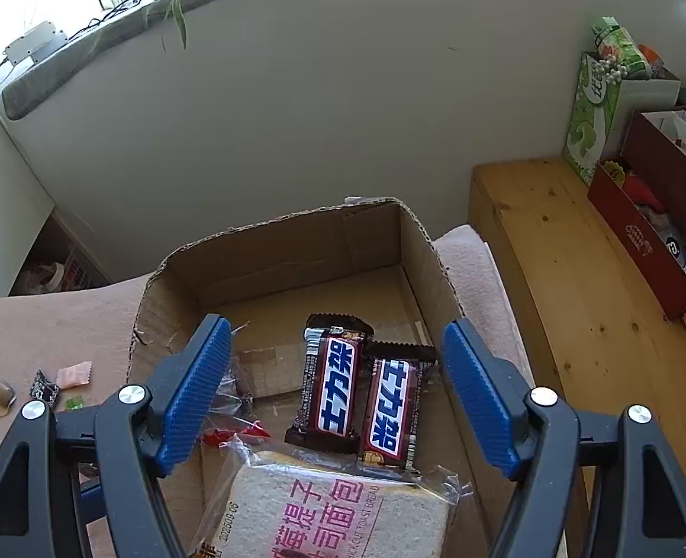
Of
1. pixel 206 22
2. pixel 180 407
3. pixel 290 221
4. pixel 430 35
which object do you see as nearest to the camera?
pixel 180 407

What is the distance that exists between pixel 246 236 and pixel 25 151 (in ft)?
2.448

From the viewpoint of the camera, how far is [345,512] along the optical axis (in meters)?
0.134

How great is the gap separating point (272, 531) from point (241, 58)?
0.574 m

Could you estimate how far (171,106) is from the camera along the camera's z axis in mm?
517

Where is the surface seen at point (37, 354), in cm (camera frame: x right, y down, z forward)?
(-30.3, 9.0, 26.6)

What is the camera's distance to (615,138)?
47.9cm

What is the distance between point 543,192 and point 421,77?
0.316 m

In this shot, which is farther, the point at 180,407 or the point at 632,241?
the point at 632,241

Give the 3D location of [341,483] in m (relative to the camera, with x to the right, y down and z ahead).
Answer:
(0.000, 0.089, 0.140)

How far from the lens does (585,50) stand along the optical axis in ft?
1.485

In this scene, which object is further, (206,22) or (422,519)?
(206,22)

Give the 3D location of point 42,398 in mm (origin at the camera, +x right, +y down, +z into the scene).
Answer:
(-261, 119, 229)

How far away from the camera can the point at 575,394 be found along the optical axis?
0.398 metres

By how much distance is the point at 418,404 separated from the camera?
183mm

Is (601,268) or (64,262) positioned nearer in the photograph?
(601,268)

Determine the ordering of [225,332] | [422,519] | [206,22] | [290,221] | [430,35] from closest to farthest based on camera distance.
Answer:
[225,332], [422,519], [290,221], [206,22], [430,35]

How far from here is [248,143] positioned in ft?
1.949

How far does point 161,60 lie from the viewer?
44.9 cm

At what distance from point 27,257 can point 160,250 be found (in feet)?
1.344

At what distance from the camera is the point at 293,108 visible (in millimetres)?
548

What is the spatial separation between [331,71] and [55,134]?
1.851 ft

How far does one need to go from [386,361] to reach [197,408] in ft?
0.417
